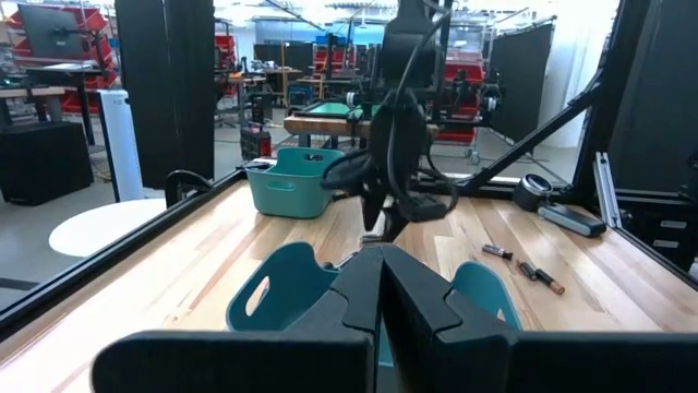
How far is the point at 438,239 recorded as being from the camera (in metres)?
0.559

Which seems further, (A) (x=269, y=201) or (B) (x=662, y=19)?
(B) (x=662, y=19)

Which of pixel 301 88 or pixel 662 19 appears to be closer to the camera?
pixel 662 19

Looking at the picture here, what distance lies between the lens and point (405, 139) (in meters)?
0.371

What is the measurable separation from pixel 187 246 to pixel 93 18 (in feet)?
12.994

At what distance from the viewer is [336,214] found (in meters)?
0.638

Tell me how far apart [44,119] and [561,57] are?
5.481 metres

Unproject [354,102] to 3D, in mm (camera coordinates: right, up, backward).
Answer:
(18, 505, -1831)

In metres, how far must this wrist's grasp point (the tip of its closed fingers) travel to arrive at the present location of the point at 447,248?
0.447

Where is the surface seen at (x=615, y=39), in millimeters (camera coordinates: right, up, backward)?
(474, 286, -626)

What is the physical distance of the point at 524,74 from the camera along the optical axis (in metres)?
4.482

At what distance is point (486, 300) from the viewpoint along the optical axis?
31.4cm

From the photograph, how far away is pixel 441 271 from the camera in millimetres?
471

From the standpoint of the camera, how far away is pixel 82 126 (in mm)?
3260

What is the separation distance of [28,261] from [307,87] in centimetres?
356.0

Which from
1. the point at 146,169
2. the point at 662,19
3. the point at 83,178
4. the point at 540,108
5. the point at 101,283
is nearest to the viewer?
the point at 101,283

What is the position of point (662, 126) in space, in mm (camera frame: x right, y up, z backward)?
(669, 158, -751)

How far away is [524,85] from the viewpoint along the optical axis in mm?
4502

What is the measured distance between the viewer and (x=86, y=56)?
10.960 ft

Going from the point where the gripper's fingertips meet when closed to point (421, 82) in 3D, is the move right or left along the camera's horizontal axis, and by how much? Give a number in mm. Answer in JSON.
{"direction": "right", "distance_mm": 71}

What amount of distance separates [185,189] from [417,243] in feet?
1.509

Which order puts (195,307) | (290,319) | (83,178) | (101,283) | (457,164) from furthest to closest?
(457,164)
(83,178)
(101,283)
(195,307)
(290,319)

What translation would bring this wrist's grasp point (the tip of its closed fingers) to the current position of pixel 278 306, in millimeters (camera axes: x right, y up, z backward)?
(-76, -77, -210)

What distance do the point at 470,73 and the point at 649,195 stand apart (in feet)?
11.046

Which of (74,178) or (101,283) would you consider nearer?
(101,283)

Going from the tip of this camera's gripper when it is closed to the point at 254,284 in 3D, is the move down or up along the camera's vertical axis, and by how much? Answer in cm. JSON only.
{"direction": "down", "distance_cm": 4.7}

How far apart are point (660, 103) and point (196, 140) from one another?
3.187 m
